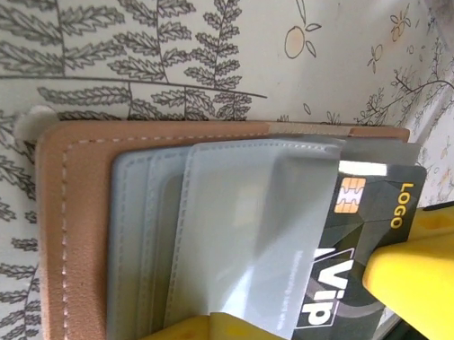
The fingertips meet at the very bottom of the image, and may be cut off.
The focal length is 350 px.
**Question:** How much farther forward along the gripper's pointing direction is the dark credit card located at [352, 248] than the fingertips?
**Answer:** 1.0 in

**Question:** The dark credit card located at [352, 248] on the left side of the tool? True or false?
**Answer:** False

